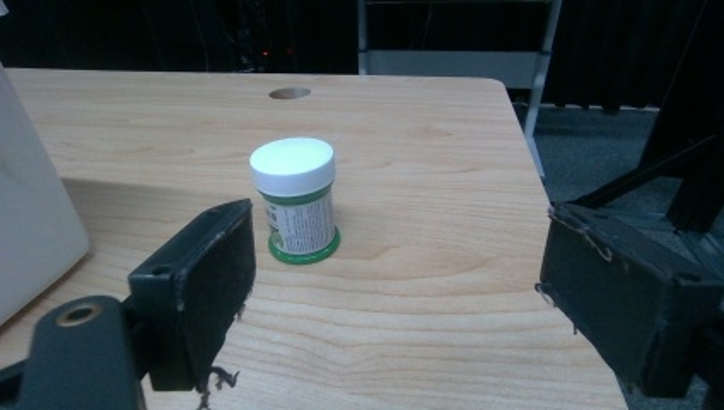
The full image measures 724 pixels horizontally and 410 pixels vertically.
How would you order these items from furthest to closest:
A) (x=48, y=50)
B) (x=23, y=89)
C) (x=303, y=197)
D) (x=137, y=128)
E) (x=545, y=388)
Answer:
(x=48, y=50) → (x=23, y=89) → (x=137, y=128) → (x=303, y=197) → (x=545, y=388)

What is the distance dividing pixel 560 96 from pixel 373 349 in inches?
88.83

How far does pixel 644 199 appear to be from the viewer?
131.8 cm

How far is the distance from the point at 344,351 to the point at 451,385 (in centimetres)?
4.3

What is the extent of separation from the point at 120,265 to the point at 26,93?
442mm

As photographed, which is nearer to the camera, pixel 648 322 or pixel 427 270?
pixel 648 322

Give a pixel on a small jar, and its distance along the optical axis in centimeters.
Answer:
(292, 200), 17.1 centimeters

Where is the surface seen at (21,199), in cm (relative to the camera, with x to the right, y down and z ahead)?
(-14.6, -0.3, 15.8)

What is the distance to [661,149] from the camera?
126.9 cm

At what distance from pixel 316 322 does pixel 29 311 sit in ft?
0.442

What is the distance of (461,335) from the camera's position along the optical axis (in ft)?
0.503

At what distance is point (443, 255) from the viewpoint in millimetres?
195

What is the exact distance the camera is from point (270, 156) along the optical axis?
6.97 inches

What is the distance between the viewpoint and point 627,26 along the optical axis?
5.920ft

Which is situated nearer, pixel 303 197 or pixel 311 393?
pixel 311 393

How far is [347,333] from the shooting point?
0.155 meters

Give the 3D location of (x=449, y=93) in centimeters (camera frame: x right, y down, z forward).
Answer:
(10.1, -12.7, 41.6)

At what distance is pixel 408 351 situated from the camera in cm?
14.8
